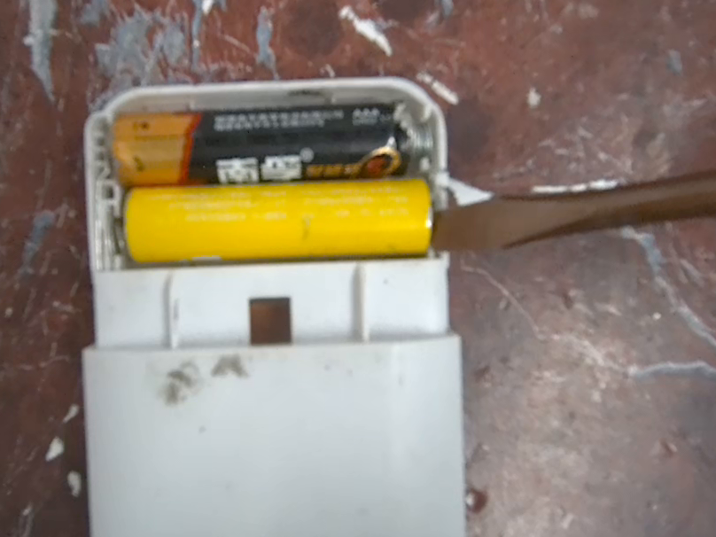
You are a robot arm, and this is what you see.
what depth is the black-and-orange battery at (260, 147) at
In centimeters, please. 8.5 cm.
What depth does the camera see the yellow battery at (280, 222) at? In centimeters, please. 8.3 cm.
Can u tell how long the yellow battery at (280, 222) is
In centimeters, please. 4.3 cm.
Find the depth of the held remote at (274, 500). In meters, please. 0.081 m.
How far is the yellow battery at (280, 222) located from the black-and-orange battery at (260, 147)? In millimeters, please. 11 mm.
